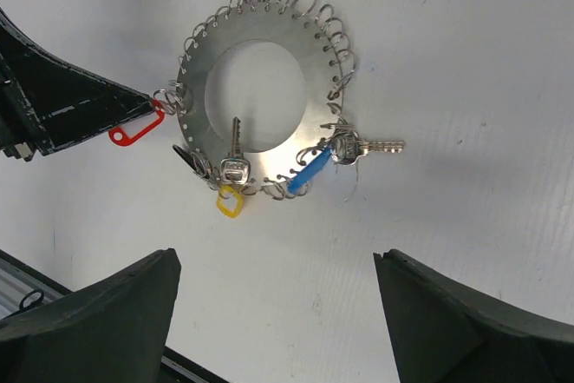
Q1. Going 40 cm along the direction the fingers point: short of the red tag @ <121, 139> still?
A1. No.

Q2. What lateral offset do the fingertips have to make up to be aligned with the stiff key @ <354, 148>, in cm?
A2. Right by 5.6 cm.

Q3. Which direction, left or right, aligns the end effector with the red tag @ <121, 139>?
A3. Left.

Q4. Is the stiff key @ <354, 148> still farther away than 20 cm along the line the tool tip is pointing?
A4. No.

